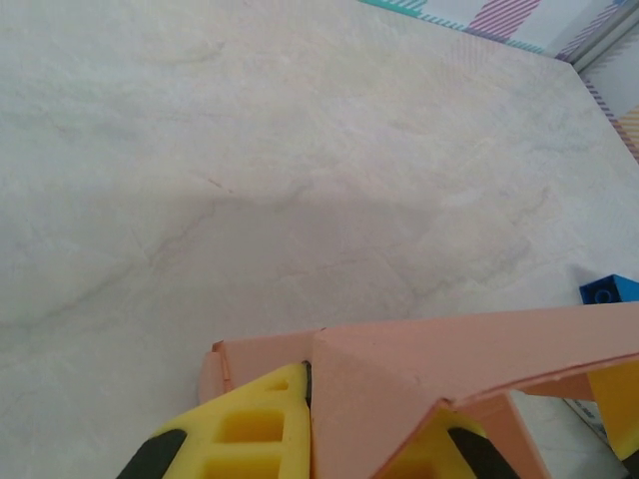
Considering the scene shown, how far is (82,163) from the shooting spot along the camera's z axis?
22.2 centimetres

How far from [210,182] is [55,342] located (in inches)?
4.84

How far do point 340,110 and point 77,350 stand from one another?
0.26 metres

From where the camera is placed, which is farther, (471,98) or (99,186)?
(471,98)

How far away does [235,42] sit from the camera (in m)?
0.32

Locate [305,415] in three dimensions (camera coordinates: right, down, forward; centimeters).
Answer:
(-0.2, 3.0, 6.7)

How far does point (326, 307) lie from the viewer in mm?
242

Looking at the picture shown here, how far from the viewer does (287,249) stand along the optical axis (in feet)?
0.82

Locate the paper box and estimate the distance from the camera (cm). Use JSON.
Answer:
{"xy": [449, 369], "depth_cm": 5.3}

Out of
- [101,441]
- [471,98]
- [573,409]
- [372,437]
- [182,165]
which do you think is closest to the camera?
[372,437]

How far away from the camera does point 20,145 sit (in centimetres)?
21.3

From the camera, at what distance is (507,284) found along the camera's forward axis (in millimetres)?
317

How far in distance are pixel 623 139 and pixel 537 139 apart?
261 mm

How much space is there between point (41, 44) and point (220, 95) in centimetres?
11.4

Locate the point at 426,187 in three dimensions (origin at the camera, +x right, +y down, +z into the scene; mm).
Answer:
(96, -46, 334)

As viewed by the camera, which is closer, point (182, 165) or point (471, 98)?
point (182, 165)

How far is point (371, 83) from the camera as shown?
0.37m

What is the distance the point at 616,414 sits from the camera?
13.7 cm
